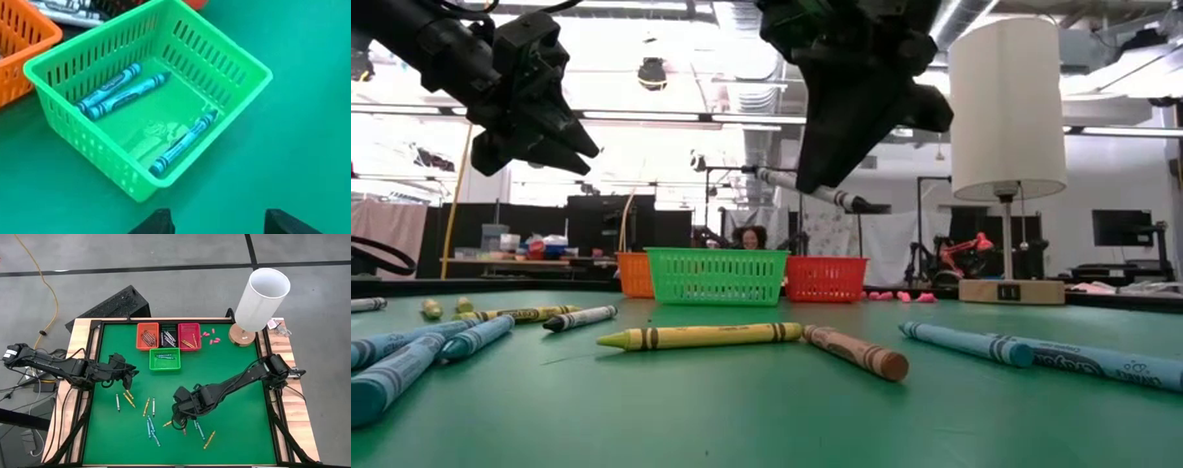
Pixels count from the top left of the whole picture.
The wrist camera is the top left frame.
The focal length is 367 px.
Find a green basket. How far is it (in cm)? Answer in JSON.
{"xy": [148, 100], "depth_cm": 30.7}
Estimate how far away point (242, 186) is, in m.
0.299
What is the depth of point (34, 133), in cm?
26.1
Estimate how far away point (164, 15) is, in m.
0.307
